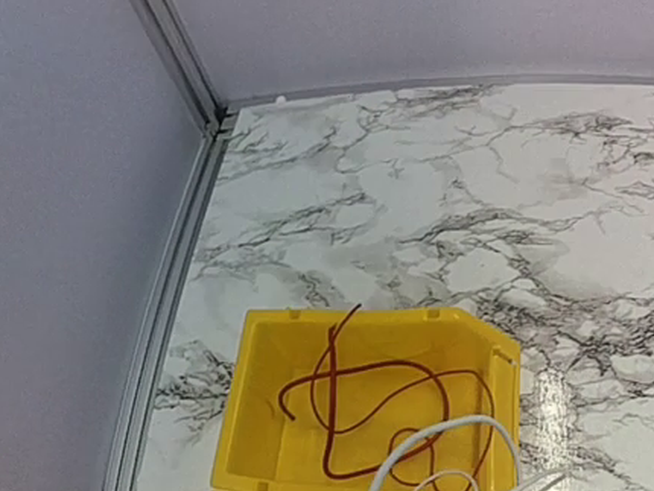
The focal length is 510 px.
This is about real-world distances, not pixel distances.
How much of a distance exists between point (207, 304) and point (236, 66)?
30.3 cm

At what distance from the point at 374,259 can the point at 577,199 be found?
188 mm

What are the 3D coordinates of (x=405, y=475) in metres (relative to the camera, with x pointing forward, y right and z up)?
(0.316, 0.052, -0.153)

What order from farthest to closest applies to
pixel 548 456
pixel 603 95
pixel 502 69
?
pixel 502 69, pixel 603 95, pixel 548 456

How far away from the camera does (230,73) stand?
1.966ft

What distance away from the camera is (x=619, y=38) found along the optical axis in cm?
46.9

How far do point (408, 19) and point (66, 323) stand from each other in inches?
17.65

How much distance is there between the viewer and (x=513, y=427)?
0.948ft

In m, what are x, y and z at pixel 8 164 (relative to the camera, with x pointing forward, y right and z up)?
(0.350, -0.250, 0.069)

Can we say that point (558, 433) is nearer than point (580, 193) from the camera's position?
Yes

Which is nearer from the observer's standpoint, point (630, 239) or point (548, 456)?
point (548, 456)

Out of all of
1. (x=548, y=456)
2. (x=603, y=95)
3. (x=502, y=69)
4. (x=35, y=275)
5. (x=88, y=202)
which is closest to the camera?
(x=548, y=456)

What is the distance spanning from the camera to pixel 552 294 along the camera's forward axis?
0.370m

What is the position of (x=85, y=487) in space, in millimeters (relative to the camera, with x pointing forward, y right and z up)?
(395, -223, -212)

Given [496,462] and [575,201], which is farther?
[575,201]

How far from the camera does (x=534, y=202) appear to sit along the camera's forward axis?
42.4 cm

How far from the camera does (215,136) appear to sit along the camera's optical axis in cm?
62.9

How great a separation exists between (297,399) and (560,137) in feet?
1.140

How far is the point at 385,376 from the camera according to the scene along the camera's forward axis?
1.189ft

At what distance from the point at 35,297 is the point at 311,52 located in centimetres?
38.7

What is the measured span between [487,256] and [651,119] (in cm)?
25.4

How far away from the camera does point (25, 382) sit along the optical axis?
35.2 cm

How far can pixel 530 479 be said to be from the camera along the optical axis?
0.295 m
